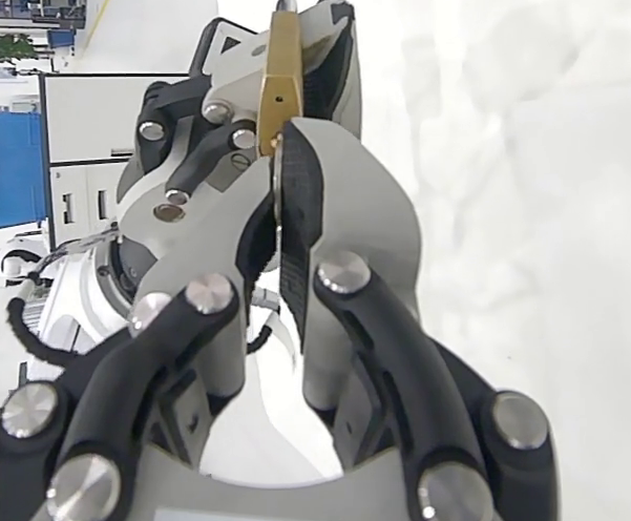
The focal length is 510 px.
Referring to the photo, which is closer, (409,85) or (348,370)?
(348,370)

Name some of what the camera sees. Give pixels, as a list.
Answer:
- lock [281, 70]

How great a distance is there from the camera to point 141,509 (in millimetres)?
69

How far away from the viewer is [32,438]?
7.5 centimetres

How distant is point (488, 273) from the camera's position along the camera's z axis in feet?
1.026

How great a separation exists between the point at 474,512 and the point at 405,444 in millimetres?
11

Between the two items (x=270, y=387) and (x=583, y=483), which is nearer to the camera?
(x=583, y=483)

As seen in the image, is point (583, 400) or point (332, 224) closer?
point (332, 224)

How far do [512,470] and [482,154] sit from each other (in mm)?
243

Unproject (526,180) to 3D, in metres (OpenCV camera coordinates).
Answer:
(0.112, -0.043, 0.273)

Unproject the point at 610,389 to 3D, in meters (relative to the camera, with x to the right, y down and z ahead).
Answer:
(0.140, 0.059, 0.267)

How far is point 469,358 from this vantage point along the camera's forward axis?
0.344 m

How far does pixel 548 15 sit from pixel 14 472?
10.68 inches

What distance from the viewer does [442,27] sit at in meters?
0.289

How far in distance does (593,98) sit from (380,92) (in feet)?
0.487

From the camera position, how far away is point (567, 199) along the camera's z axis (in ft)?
0.844

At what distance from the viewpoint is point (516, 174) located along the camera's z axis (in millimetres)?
277

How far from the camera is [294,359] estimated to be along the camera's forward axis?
0.574 metres
